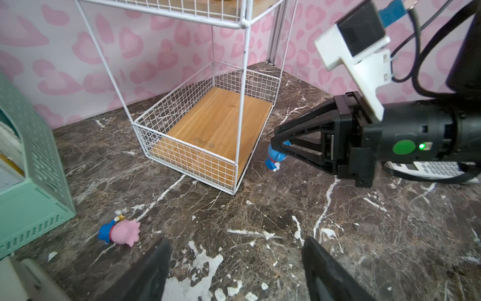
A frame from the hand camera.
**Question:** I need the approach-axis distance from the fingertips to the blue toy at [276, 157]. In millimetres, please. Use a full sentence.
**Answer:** The forward distance from the fingertips along the gripper's pointing direction to the blue toy at [276, 157] is 141 mm.

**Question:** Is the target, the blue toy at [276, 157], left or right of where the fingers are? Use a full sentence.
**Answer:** Relative to the gripper, the blue toy at [276, 157] is on the right.

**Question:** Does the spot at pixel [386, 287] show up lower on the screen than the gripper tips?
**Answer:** Yes.

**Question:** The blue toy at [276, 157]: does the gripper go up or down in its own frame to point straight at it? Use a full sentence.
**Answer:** To aim directly at the blue toy at [276, 157], the end effector must shift, in its own frame, down.

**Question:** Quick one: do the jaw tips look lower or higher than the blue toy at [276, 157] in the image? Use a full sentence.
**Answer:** The jaw tips are lower in the image.

